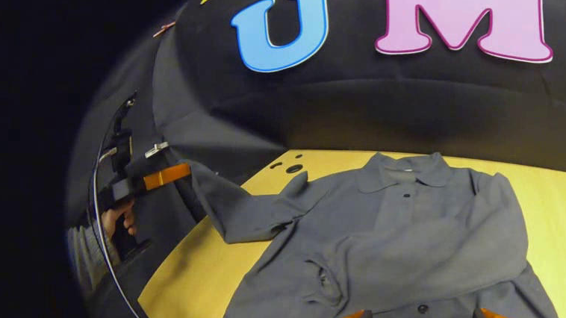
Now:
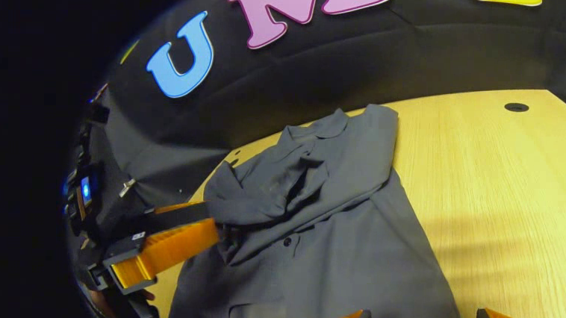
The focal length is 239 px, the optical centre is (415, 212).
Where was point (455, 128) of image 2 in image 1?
[561, 213]
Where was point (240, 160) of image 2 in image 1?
[307, 169]
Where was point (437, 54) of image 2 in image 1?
[552, 131]
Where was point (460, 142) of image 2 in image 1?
out of view
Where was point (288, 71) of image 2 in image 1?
[403, 94]
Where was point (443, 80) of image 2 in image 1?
[545, 154]
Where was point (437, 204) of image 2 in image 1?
out of view
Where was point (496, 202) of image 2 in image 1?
out of view
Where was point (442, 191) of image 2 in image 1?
out of view
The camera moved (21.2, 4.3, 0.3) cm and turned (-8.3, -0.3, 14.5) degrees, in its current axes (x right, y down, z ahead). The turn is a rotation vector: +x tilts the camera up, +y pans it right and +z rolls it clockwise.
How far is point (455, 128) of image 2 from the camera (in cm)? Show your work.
Match in image 1: (561, 213)
Lens distortion: too large to triangulate
Depth ≈ 41.5 cm
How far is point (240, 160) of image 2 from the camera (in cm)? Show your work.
Match in image 1: (307, 169)
Lens distortion: too large to triangulate
Depth ≈ 62.5 cm
